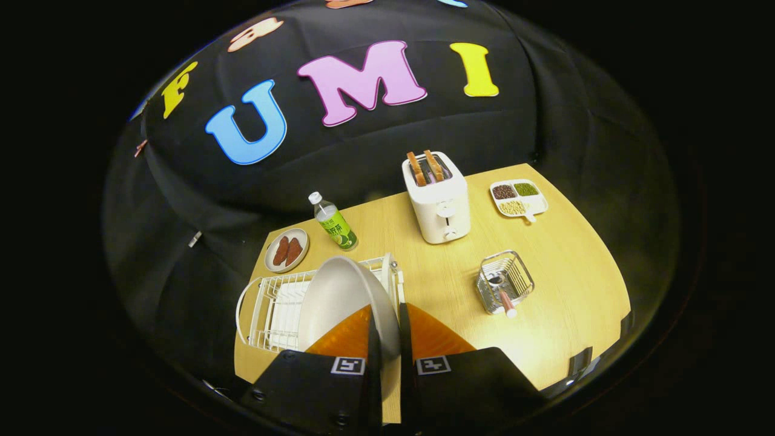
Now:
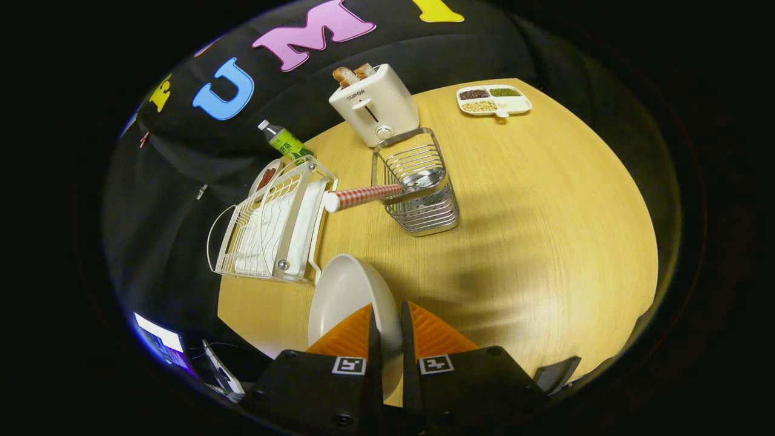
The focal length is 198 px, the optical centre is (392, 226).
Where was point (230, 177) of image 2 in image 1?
[229, 230]
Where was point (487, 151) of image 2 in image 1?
[525, 252]
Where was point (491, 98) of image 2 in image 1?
[518, 198]
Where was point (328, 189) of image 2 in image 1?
[394, 280]
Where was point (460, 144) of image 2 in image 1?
[505, 245]
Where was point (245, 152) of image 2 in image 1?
[251, 207]
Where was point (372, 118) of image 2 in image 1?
[445, 222]
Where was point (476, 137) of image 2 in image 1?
[514, 239]
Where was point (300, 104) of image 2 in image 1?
[331, 172]
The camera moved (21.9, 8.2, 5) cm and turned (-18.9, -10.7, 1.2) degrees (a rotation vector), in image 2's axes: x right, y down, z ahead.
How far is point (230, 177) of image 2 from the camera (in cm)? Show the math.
Same point in image 1: (229, 230)
Lens distortion: too large to triangulate
Depth by eye ≈ 76.8 cm
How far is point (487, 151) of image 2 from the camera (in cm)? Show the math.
Same point in image 1: (525, 252)
Lens distortion: too large to triangulate
Depth by eye ≈ 26.9 cm
